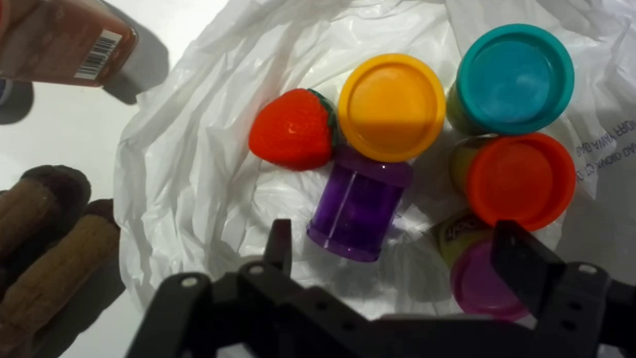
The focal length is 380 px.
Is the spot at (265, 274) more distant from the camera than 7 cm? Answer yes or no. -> Yes.
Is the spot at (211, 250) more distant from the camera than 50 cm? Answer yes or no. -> No.
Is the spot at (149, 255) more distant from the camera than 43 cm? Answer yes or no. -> No.
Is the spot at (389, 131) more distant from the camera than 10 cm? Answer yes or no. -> Yes.
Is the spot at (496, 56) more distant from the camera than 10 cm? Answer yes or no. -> Yes.
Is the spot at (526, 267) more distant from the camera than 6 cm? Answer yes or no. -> Yes.
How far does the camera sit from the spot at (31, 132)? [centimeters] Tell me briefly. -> The camera sees the spot at (31, 132) at a depth of 24.2 cm.
